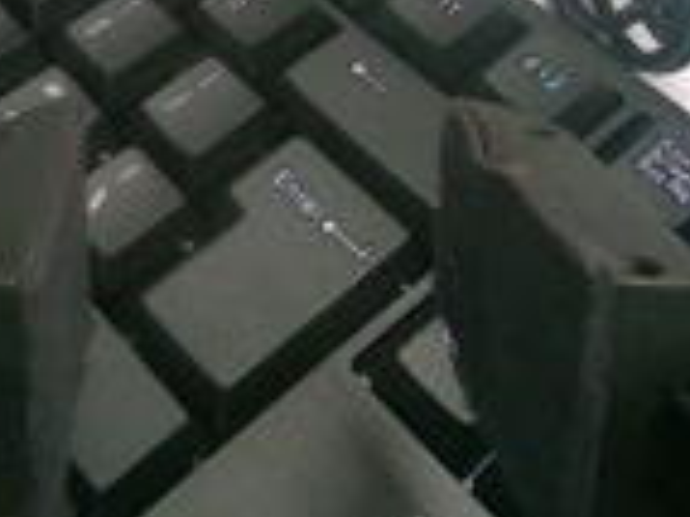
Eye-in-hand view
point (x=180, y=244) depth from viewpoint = 5.6 inches.
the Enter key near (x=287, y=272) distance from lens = 5.4 inches.
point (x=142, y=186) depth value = 5.6 inches.
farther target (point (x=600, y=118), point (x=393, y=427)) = Point (x=600, y=118).
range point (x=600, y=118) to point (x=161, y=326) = 2.8 inches.
